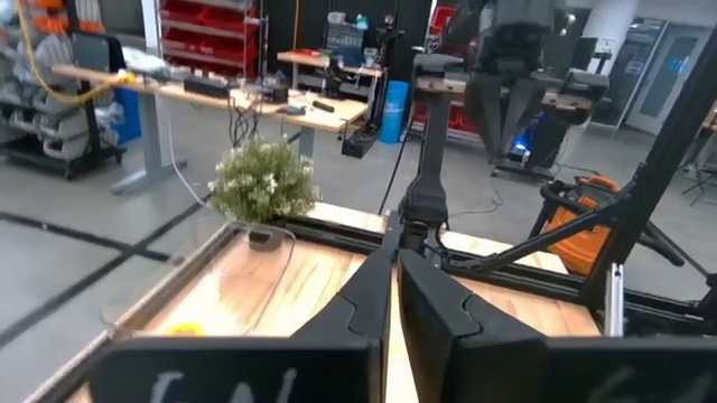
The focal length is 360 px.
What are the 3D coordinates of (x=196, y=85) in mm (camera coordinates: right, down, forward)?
(-949, -686, 2075)

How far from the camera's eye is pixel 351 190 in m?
3.001

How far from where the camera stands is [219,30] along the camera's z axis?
4.406 m

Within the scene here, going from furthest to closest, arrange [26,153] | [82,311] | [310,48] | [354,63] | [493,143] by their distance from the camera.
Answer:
[310,48] > [354,63] > [26,153] > [82,311] > [493,143]

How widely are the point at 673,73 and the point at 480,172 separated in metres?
2.801

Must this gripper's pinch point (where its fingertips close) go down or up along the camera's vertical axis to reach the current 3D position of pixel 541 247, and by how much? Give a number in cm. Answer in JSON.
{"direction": "down", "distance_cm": 6.3}

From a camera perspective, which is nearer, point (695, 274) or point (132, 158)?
point (695, 274)

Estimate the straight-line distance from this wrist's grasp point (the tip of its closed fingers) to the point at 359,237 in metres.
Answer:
0.687

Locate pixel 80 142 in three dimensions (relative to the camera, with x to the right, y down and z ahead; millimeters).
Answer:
(-1983, -437, 2529)

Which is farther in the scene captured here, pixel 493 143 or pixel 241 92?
pixel 241 92

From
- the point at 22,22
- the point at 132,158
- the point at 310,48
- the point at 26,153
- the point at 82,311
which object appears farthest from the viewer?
the point at 310,48

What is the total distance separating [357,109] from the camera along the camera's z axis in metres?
2.313

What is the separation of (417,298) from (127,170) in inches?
128.67

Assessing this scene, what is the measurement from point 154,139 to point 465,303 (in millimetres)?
3027

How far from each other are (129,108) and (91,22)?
2.605 ft

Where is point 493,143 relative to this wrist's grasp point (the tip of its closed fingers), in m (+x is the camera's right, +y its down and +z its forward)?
(0.113, -0.076, 0.227)

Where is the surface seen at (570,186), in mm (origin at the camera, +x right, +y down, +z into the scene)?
(1411, -124, 2430)

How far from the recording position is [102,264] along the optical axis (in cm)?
182.9

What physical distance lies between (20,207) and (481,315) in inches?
114.98

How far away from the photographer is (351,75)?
376.9 cm

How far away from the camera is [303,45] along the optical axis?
4.592 meters

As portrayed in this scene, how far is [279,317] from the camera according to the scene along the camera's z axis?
574mm

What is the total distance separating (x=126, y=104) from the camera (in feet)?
10.059

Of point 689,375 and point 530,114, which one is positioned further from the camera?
point 530,114

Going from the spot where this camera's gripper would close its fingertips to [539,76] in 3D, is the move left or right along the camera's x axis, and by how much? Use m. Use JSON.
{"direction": "right", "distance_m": 0.165}

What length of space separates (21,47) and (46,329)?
5.894 ft

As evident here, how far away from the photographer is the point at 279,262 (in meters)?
0.699
